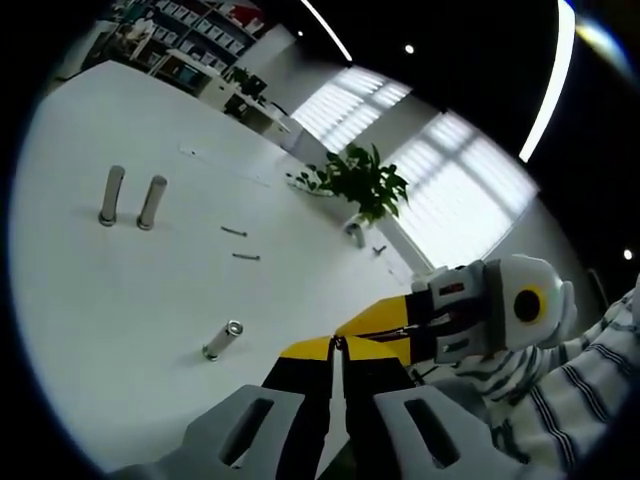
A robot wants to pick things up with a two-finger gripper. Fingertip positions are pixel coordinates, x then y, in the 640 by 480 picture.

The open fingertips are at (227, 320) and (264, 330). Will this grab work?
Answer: No

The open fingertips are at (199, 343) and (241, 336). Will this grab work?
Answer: Yes

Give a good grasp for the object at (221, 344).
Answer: [[222, 358], [223, 325]]

